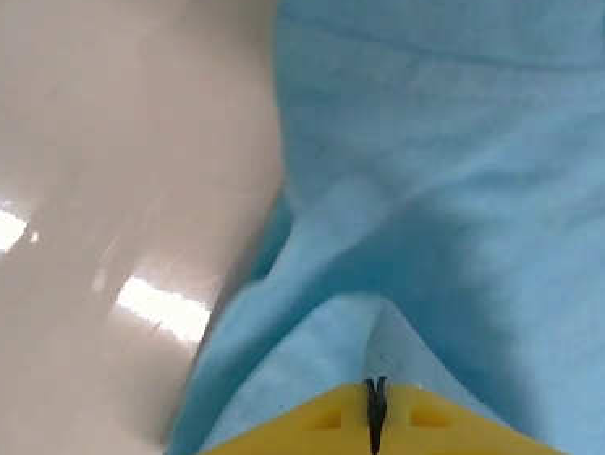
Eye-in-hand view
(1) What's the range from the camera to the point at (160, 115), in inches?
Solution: ~5.0 inches
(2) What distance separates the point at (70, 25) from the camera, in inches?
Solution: ~4.7 inches
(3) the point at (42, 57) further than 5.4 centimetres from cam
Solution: yes
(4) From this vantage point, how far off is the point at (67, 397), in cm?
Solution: ~15.6 centimetres
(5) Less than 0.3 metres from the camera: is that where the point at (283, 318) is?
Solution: yes
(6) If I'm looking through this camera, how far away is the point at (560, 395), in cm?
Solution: ~16.4 centimetres
